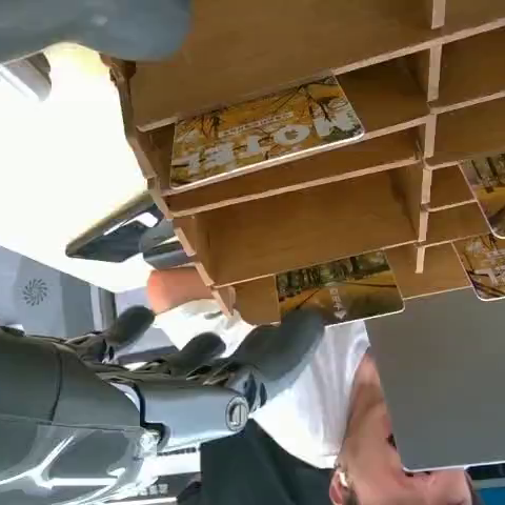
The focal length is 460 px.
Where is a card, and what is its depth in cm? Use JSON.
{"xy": [346, 288], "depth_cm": 21.5}
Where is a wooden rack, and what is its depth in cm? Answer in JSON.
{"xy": [455, 97], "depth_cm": 15.6}
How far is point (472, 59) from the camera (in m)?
0.160
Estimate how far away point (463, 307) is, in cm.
38.0
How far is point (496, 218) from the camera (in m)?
0.161
